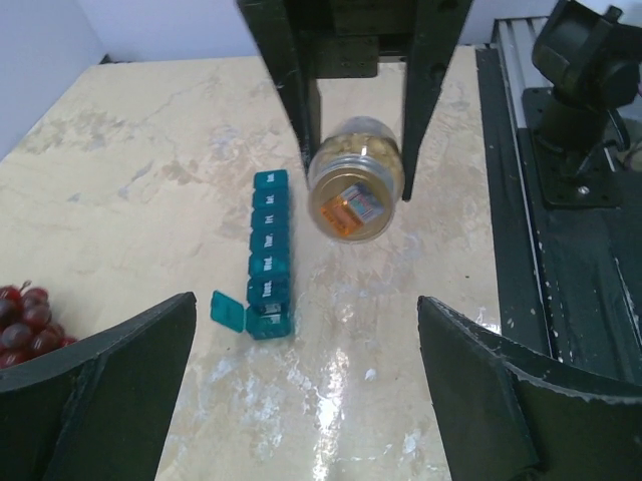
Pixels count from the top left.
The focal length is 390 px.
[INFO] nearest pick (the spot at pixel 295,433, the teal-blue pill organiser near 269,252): the spot at pixel 295,433
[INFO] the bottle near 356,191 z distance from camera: 173 mm
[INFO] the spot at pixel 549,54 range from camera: 361 mm
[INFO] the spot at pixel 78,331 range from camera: 394 mm
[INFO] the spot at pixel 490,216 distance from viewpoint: 406 mm
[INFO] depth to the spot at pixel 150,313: 122 mm
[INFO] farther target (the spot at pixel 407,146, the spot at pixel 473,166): the spot at pixel 473,166
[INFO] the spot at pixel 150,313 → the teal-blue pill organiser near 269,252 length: 267 mm
